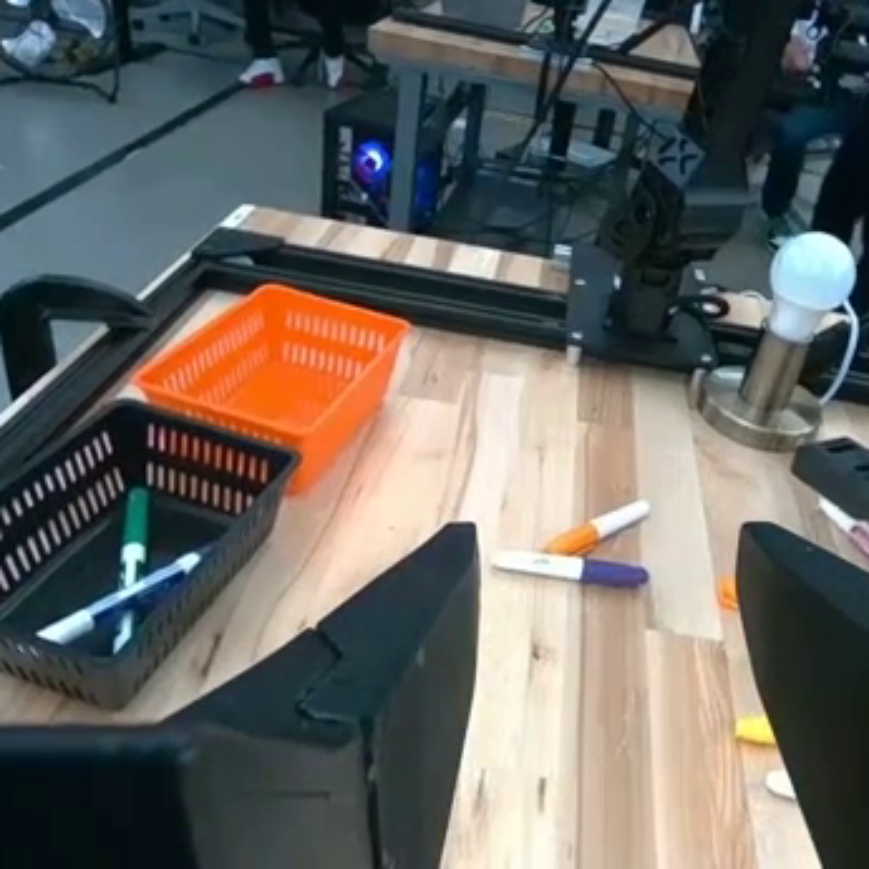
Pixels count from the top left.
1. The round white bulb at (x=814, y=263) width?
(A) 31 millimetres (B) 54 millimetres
B
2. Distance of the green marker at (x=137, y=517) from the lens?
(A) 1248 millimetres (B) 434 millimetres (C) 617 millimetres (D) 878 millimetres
B
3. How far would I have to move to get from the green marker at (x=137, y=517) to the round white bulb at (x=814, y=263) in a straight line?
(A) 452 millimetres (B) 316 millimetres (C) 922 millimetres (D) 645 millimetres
A
